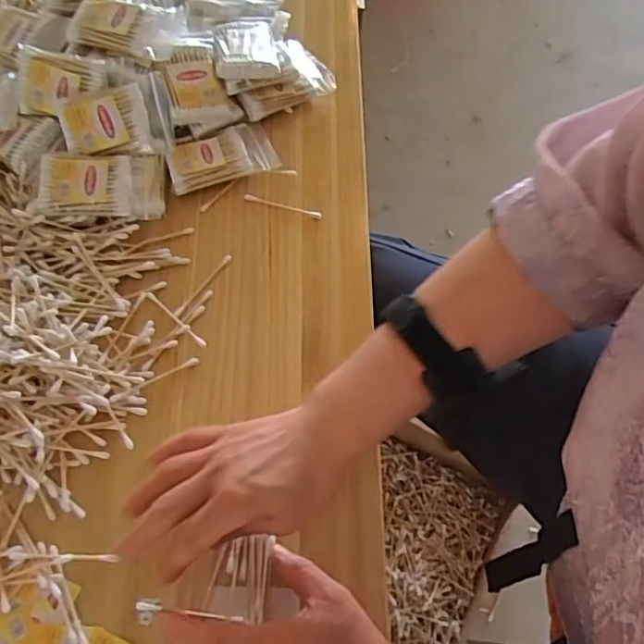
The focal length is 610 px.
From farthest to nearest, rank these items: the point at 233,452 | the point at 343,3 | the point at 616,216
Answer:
1. the point at 343,3
2. the point at 233,452
3. the point at 616,216

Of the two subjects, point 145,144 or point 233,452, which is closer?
point 233,452

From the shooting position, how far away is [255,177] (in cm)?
54.9

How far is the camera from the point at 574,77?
1288 mm

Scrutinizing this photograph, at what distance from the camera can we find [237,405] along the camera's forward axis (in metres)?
0.471

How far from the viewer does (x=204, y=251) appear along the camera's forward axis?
526 mm

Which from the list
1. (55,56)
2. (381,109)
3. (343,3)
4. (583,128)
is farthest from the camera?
(381,109)

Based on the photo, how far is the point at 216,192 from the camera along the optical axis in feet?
1.799

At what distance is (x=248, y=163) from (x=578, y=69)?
1040mm

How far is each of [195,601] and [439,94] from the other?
1121 mm

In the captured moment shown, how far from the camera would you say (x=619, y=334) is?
284mm

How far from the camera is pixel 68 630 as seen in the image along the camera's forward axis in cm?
39.8

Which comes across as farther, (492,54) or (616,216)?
(492,54)

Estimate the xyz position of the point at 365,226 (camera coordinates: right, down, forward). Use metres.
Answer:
(0.040, -0.089, 0.563)

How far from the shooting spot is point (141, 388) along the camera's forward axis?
18.34 inches

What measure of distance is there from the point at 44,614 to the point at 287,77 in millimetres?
483

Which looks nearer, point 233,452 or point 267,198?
point 233,452

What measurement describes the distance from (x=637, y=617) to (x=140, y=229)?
0.445 metres

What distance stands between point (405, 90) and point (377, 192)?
0.857 feet

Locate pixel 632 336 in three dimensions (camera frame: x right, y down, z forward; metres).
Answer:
(0.141, 0.007, 0.276)

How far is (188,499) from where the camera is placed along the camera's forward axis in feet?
1.243

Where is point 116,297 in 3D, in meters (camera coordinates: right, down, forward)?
(-0.167, -0.020, 0.494)

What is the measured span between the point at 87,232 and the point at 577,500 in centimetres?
42.0
